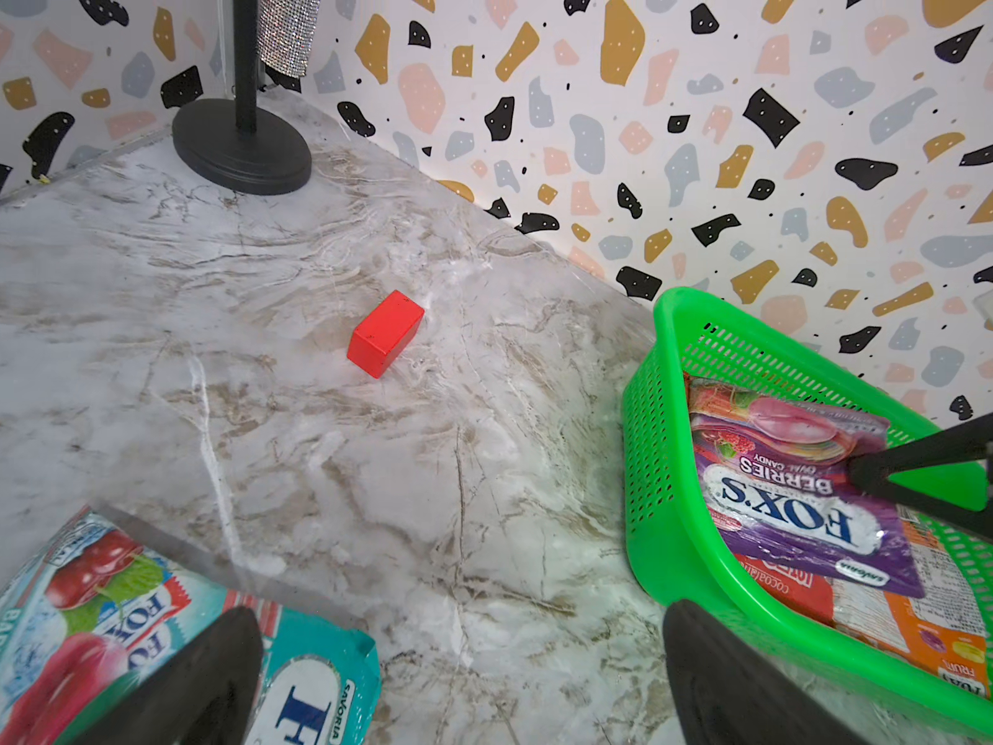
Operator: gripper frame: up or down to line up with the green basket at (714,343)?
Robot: Down
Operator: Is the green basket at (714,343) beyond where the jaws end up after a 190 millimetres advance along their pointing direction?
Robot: Yes
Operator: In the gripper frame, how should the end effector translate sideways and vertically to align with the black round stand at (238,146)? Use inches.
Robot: Left 7 inches, up 4 inches
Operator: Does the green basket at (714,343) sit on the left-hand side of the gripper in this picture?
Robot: No
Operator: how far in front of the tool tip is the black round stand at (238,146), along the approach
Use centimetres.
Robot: 34 centimetres
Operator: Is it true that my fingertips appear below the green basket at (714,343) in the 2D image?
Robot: Yes
